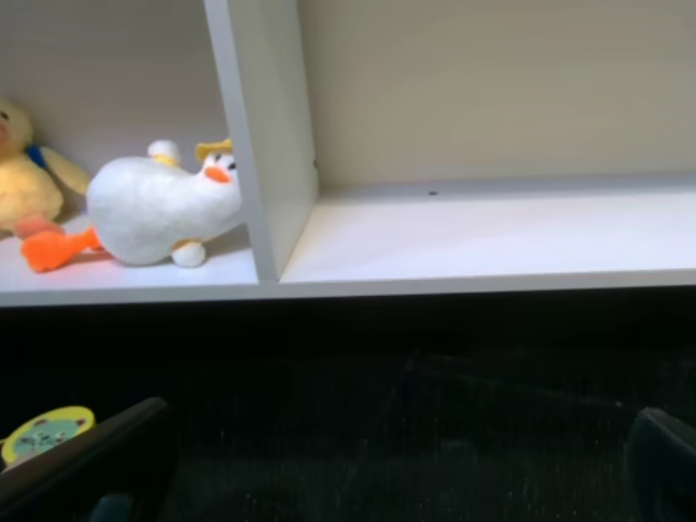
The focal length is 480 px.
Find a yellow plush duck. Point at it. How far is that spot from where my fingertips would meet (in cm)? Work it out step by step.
Where the fingertips would meet: at (403, 411), depth: about 9.9 cm
Yellow plush duck: at (13, 193), depth: about 38.3 cm
Forward = object depth - fingertip depth = 38.3 - 9.9 = 28.4 cm
Right of the fingertips: about -31.6 cm
Down from the fingertips: about -8.9 cm
Total distance = sqrt(forward^2 + right^2 + down^2) = sqrt(28.4^2 + (-31.6)^2 + (-8.9)^2) = 43.4 cm
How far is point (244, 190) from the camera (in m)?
0.286
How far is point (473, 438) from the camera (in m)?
0.303
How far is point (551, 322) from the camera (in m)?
0.403
